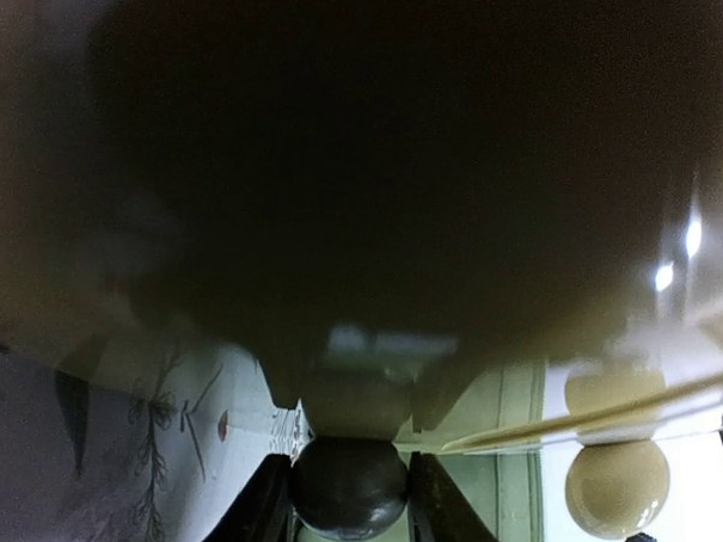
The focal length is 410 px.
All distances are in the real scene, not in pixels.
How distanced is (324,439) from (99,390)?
4.9 centimetres

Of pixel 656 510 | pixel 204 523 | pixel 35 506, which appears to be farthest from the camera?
pixel 204 523

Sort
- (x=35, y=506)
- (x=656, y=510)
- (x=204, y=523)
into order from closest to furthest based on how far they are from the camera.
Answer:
(x=35, y=506) → (x=656, y=510) → (x=204, y=523)

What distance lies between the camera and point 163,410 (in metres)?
0.08

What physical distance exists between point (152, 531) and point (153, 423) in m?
0.03

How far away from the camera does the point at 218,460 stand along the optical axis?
102mm

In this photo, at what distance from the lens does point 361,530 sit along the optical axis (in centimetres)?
7.4

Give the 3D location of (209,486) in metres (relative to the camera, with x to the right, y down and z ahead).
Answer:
(-0.041, 0.059, 0.095)

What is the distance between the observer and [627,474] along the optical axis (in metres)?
0.07

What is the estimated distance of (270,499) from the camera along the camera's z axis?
0.235ft

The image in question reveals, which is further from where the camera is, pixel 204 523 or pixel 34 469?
pixel 204 523

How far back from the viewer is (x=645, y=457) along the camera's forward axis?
0.242 feet

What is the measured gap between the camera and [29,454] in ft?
0.13

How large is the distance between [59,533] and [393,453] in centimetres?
6.8

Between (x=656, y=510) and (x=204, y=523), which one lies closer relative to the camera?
(x=656, y=510)

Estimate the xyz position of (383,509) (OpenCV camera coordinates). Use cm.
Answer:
(0.5, 5.0, 7.5)

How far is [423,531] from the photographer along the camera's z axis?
0.232ft

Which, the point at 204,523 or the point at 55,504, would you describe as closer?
the point at 55,504

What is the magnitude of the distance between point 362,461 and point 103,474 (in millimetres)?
51

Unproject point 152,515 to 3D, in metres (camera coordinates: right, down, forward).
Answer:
(-0.044, 0.052, 0.067)

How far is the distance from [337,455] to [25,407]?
61mm

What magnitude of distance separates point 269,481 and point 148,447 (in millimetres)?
26

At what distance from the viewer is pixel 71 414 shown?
0.158 feet
